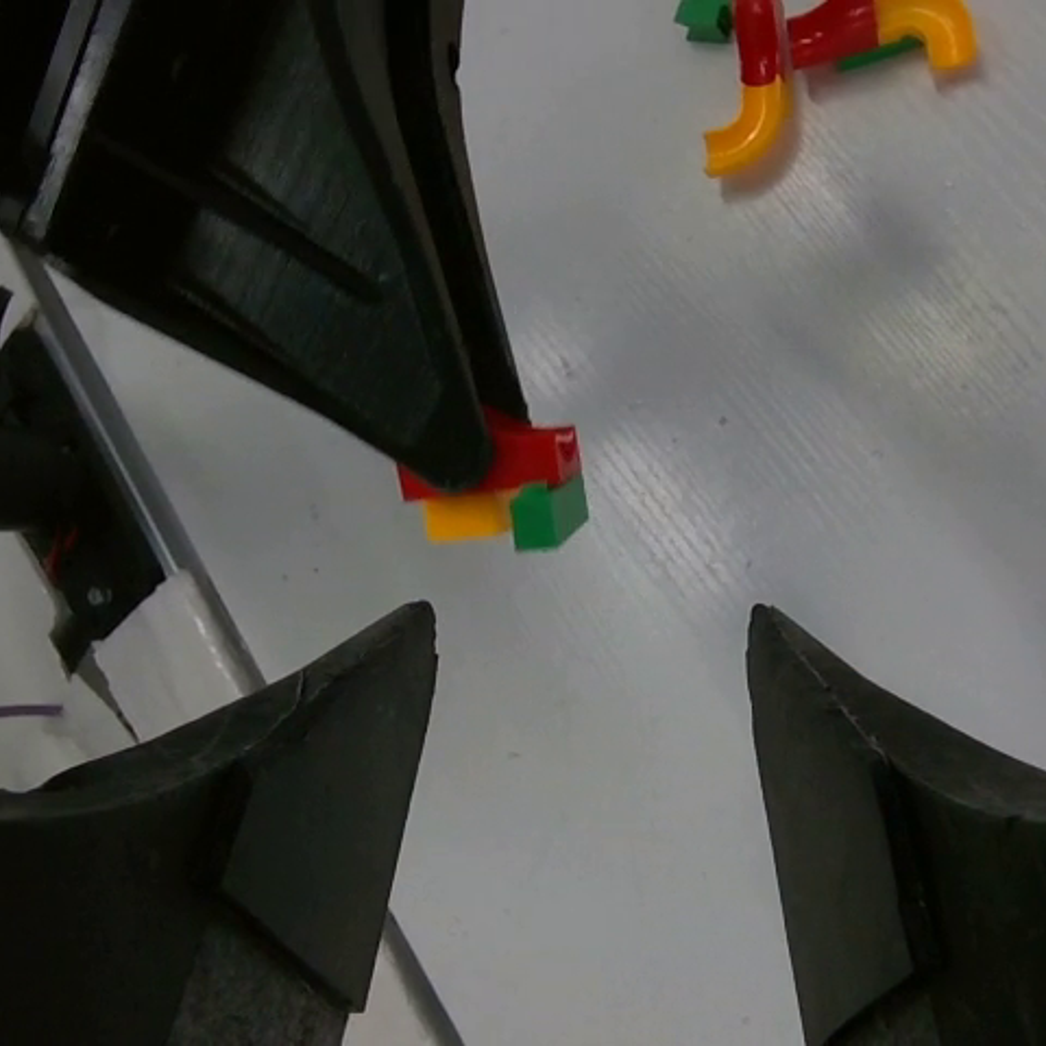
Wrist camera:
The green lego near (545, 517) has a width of 0.4 inches.
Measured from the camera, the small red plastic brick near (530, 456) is 6.3 inches away.
